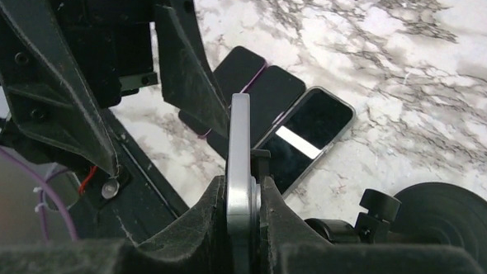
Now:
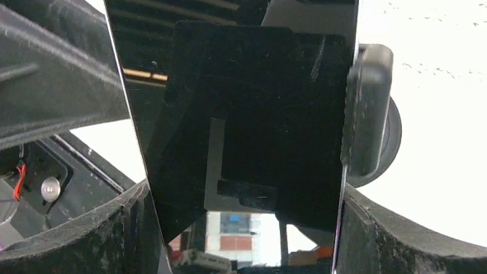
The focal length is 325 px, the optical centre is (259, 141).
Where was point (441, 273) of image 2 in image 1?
on the gripper
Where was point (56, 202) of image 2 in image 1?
[111, 201]
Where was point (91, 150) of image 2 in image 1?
[151, 166]
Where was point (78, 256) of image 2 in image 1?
on the gripper
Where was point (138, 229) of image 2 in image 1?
on the gripper
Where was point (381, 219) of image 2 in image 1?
on the gripper
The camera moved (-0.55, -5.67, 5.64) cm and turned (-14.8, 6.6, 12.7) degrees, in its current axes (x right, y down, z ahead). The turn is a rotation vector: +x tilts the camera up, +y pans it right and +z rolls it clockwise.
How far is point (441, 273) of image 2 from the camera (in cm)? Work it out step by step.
Same point in image 1: it moves with the camera, so can't triangulate
Depth ~ 5.5 cm
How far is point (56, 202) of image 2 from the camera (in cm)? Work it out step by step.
Same point in image 1: (111, 201)
Lens distortion: small
With the camera's turn undone = (111, 201) rotated by (14.8, -6.6, -12.7) degrees = (77, 154)
Shift in y = 154 - 202 = -48 px
Pixels from centre = 154 - 141 = 13 px
Depth = (focal length * move down - pixels from centre * move ahead) / shift = (325 * (-5.67) - 13 * 5.64) / (-48) = (-1842.75 - 73.32) / (-48) = -1916.07 / (-48) = 39.9 cm
